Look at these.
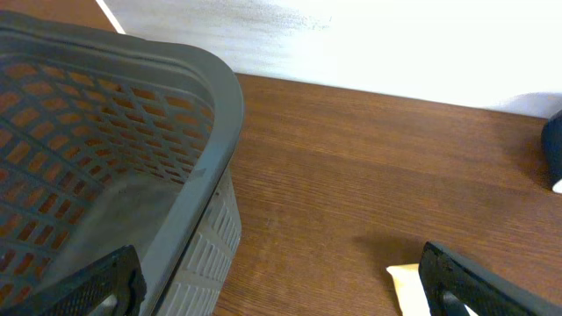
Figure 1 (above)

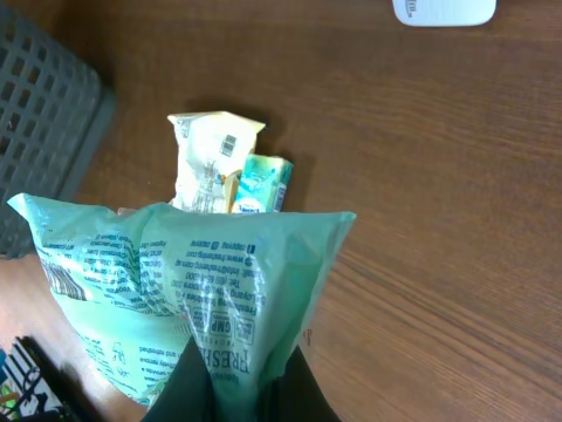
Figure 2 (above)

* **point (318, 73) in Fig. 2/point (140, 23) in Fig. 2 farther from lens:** point (140, 23) in Fig. 2
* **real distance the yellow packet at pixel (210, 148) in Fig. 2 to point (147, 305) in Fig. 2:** 37.5 centimeters
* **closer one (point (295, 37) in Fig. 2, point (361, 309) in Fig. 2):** point (361, 309) in Fig. 2
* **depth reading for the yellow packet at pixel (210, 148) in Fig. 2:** 45.3 centimeters
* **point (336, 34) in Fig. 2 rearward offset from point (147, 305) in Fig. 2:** 35.8 centimeters
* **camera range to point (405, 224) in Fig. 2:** 37.1 centimeters
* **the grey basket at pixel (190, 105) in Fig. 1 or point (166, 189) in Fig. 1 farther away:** point (166, 189) in Fig. 1
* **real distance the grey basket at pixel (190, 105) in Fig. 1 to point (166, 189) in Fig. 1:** 24.9 centimeters
